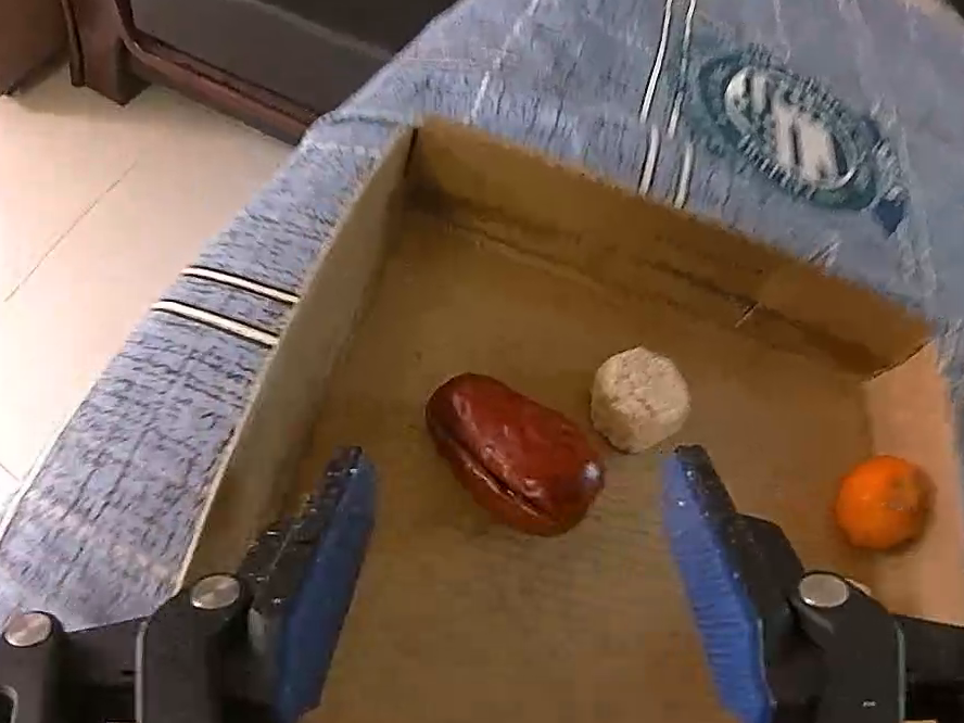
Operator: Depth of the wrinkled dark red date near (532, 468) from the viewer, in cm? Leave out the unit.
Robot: 15.5
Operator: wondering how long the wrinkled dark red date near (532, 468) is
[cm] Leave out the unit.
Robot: 4.9
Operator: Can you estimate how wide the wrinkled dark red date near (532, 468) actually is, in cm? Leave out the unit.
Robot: 2.9
